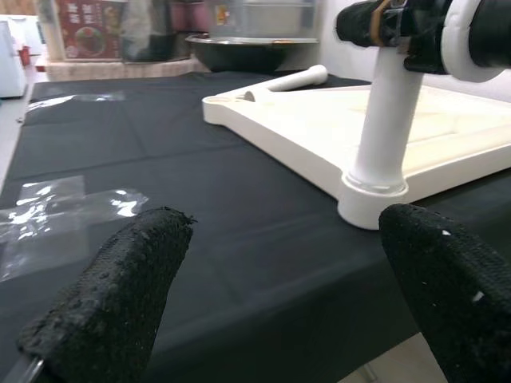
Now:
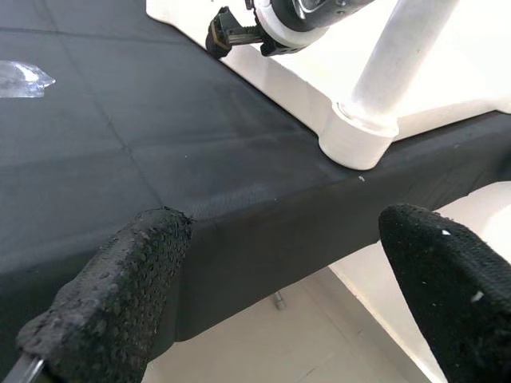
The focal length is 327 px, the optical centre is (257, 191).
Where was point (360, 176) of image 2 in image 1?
hidden
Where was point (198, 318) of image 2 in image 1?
out of view
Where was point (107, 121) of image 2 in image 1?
hidden
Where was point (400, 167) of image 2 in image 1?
hidden
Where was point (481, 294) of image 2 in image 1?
on the gripper
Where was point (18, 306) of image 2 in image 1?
out of view
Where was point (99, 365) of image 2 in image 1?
on the gripper
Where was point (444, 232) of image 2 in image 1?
on the gripper
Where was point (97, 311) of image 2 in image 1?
on the gripper
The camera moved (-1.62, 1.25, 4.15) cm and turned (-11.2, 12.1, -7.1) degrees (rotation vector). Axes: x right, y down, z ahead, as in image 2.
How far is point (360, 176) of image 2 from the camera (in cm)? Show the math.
Match in image 1: hidden, so can't triangulate
Estimated depth ≈ 24.9 cm
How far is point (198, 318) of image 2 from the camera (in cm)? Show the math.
Match in image 1: out of view, so can't triangulate
Estimated depth ≈ 20.7 cm
